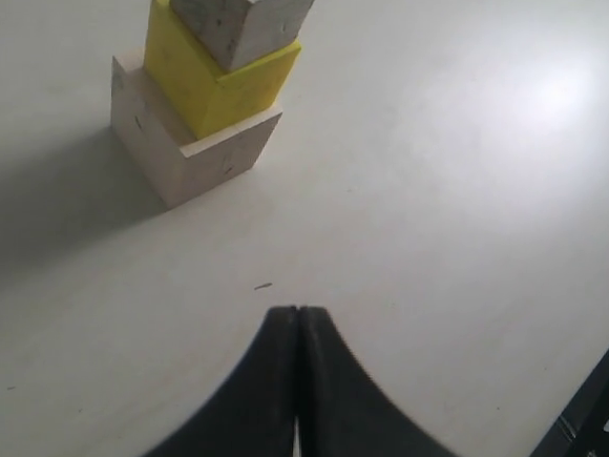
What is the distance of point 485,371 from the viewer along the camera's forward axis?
1.354 ft

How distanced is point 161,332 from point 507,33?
0.506 metres

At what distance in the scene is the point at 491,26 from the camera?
58.8 cm

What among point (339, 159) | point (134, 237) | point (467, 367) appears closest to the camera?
point (134, 237)

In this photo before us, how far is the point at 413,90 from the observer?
0.505 metres

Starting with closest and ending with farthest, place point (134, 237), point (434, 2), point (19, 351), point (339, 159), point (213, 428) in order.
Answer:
point (213, 428)
point (19, 351)
point (134, 237)
point (339, 159)
point (434, 2)

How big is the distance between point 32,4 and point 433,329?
40.2 centimetres

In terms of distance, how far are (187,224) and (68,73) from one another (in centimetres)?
14.8

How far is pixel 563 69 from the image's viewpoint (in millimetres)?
602

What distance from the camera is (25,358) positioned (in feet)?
1.010

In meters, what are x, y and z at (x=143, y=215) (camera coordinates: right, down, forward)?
(-0.114, -0.009, 0.364)

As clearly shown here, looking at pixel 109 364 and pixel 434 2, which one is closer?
pixel 109 364

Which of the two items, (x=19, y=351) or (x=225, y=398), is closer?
(x=225, y=398)

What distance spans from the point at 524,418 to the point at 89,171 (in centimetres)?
37.2

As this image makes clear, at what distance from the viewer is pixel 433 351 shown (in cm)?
40.3

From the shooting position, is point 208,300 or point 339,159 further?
point 339,159

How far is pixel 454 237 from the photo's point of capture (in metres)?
0.453

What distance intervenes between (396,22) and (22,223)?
0.402 m

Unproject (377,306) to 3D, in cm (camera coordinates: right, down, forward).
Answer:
(5.6, 6.0, 40.2)

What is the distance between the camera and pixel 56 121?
0.369m

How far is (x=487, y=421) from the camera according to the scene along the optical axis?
1.302 feet

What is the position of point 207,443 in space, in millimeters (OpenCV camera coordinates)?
(-12, 27, 67)

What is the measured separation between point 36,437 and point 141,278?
106mm
